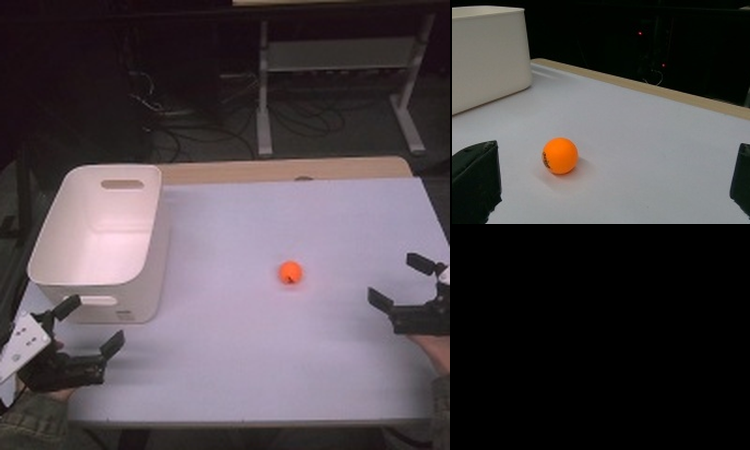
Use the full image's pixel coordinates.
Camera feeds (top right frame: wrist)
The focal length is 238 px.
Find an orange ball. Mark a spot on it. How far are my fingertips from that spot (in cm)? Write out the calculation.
Where the fingertips would meet: at (610, 144), depth ≈ 11.2 cm
Orange ball: at (559, 156), depth ≈ 24.8 cm
Ahead = object depth − fingertip depth = 24.8 − 11.2 = 13.6 cm
Right of the fingertips ≈ -4.2 cm
Down from the fingertips ≈ 2.0 cm
Straight-line distance = √(ahead² + right² + down²) = √(13.6² + (-4.2)² + 2.0²) = 14.4 cm
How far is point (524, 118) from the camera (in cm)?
38.2
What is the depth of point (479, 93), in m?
0.407
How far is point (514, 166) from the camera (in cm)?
28.1
